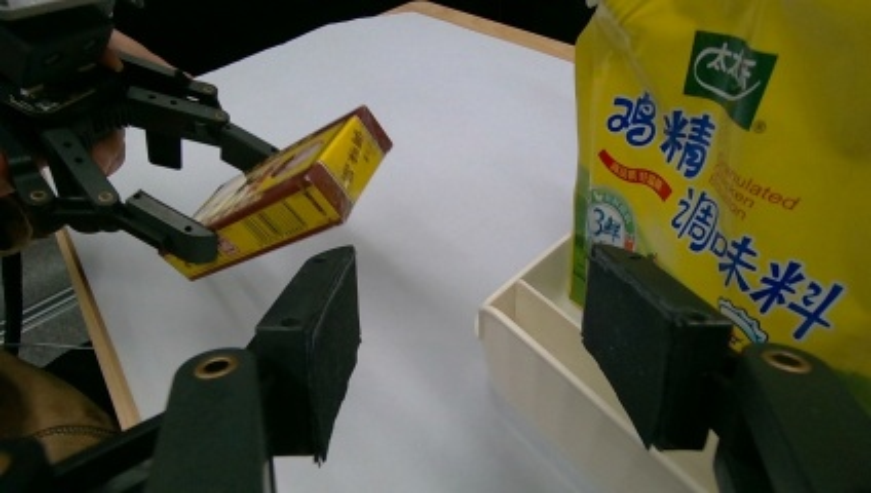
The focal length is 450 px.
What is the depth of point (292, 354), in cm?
6.8
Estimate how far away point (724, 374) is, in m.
0.070
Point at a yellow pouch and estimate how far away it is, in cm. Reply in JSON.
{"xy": [724, 83], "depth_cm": 13.0}
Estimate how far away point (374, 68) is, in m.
0.536
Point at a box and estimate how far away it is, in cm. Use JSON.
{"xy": [286, 200], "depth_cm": 18.1}
